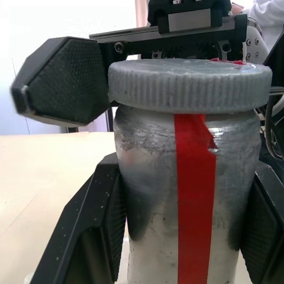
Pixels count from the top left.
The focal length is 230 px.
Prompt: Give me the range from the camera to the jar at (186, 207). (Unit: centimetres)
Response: The camera is 6.4 cm from the jar at (186, 207).

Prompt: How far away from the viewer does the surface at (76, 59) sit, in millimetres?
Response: 71 mm.

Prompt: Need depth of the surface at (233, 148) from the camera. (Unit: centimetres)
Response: Close to 5.9 cm.

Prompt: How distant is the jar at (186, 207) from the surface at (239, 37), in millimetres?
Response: They're about 83 mm apart.

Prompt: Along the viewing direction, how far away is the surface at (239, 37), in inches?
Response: Approximately 4.0 in.

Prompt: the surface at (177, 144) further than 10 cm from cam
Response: nope

